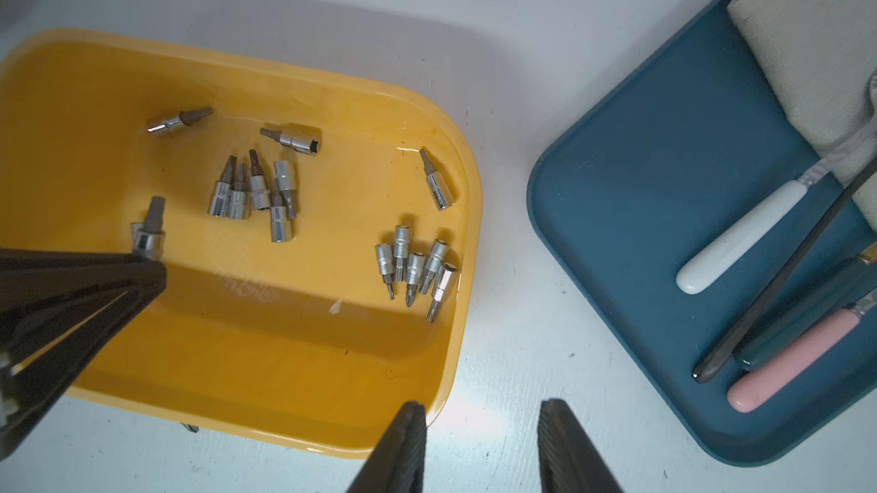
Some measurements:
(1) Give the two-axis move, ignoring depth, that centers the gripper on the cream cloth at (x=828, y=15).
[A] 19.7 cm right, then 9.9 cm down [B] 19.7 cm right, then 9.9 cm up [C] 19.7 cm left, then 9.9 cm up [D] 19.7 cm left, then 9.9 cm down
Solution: B
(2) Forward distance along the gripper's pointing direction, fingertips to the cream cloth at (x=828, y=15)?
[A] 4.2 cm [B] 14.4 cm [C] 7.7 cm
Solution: B
